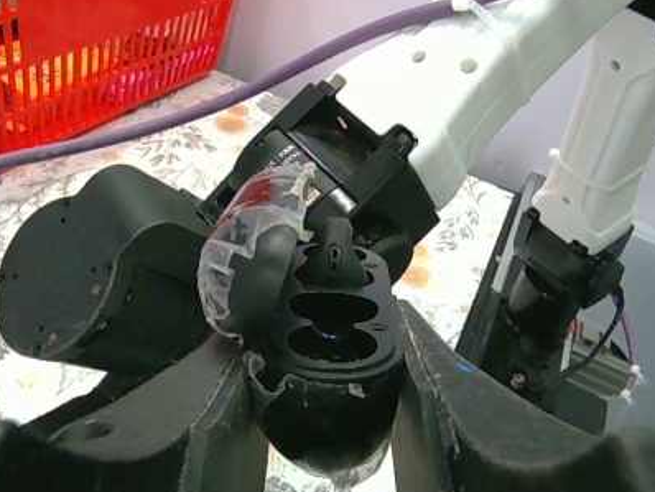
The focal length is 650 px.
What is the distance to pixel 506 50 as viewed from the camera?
26.1 cm

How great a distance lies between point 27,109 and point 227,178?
40.8 centimetres

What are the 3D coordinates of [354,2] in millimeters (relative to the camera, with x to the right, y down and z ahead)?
(34, -306, 802)

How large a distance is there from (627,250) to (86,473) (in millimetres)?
820

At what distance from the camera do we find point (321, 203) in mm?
251

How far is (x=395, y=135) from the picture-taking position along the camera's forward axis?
0.257 m

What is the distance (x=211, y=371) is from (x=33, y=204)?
566 mm

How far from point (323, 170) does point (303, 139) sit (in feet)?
0.066

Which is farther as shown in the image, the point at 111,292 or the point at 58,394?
the point at 58,394

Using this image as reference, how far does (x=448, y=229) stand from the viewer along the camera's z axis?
714 mm

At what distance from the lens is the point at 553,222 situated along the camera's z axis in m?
0.507

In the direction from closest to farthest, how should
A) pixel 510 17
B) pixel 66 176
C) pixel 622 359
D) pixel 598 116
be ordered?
pixel 510 17 < pixel 598 116 < pixel 622 359 < pixel 66 176

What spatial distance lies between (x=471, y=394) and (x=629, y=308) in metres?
0.667

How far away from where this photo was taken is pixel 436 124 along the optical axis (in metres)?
0.257

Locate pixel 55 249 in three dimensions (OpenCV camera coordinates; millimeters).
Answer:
(-91, 1, 218)

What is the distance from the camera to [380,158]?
25.3cm

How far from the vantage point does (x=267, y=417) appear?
8.2cm

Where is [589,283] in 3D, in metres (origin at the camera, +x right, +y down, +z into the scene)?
(0.212, 0.030, 0.517)

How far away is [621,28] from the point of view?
37.0cm

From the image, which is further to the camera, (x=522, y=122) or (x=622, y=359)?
(x=522, y=122)

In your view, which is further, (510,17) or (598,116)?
(598,116)

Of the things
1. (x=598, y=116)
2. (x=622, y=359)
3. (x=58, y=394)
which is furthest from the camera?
(x=622, y=359)

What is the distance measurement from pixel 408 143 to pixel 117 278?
0.121 m
